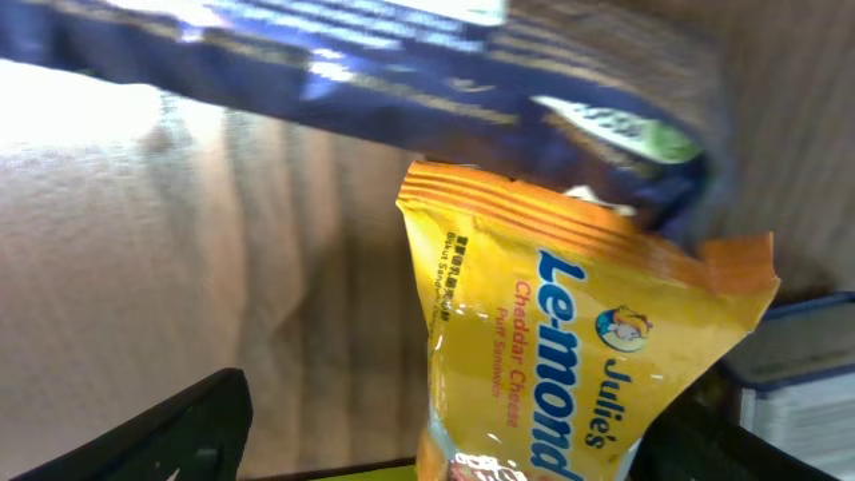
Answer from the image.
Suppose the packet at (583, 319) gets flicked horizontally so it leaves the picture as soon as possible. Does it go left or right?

Right.

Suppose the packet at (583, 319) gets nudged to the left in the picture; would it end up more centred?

Yes.

